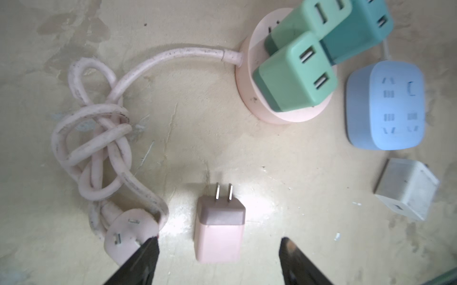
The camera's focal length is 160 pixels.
Would the white cube charger at [405, 190] have to shift right in the image to move horizontally toward the plug at [219, 234]? No.
If you edit the photo so the white cube charger at [405, 190] and the plug at [219, 234] trade places, would the plug at [219, 234] then be on the left or right of the white cube charger at [405, 190]? Right.
